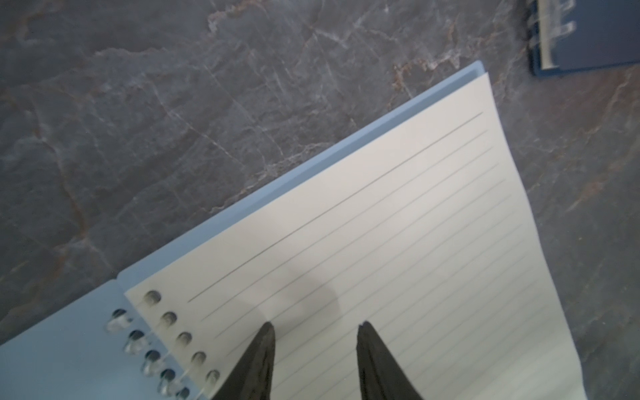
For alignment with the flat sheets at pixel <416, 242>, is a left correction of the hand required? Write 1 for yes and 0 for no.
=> 0
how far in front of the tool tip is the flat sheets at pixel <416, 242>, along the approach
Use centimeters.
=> 3.0 centimeters
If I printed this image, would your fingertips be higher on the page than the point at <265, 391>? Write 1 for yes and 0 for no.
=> 1
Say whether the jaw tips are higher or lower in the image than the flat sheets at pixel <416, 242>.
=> lower
